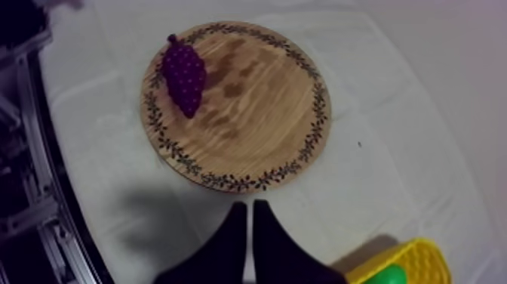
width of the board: 30.1 cm.
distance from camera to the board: 45.3 cm.
